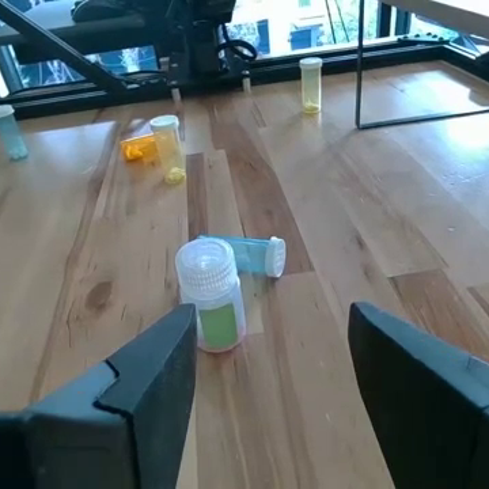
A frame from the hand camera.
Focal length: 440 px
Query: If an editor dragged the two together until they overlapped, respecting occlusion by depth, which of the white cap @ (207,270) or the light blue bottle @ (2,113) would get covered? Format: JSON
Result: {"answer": "the light blue bottle"}
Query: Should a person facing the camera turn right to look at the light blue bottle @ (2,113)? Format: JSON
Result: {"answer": "yes"}
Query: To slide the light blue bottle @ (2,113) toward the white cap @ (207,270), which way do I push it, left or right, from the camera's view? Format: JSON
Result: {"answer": "right"}
